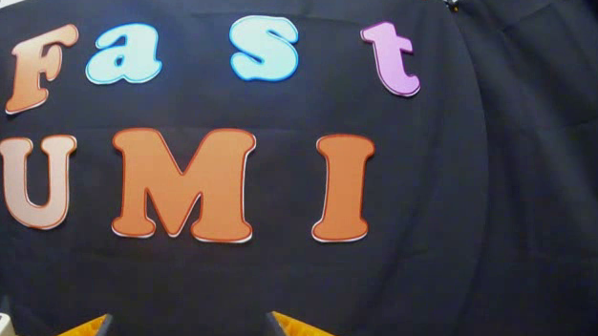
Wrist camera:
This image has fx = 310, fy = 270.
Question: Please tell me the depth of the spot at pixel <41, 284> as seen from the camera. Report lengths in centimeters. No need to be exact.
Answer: 59 centimeters.

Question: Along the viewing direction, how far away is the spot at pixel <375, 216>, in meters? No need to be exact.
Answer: 0.78 meters.

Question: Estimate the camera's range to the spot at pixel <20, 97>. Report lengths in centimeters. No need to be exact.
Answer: 61 centimeters.

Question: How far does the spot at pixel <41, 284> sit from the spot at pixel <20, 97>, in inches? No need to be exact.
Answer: 26 inches.

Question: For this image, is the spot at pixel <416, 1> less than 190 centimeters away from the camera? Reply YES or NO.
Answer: YES.

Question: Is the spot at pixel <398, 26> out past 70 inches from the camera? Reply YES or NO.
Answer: NO.

